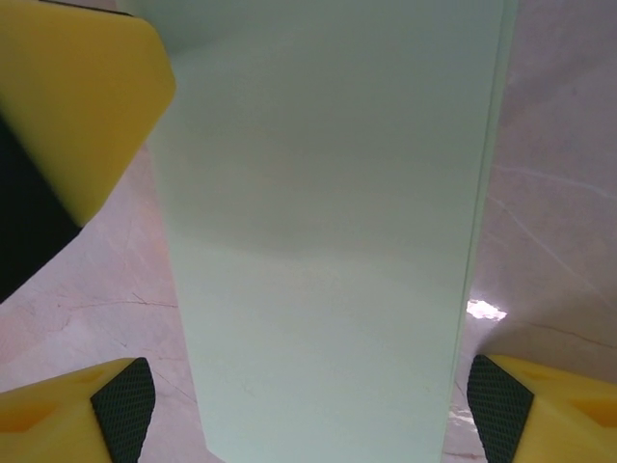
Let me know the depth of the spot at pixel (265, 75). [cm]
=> 9 cm
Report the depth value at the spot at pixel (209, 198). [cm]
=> 11 cm
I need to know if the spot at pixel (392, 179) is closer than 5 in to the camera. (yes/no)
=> yes
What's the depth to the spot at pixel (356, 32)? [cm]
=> 8 cm
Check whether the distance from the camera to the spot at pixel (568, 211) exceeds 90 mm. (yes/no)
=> no
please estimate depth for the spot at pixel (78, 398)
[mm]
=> 70 mm
